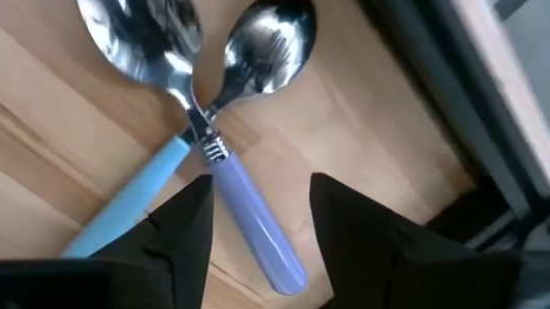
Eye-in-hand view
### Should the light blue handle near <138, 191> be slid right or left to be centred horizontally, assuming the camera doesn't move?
right

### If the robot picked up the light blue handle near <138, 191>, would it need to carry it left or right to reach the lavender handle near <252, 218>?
right

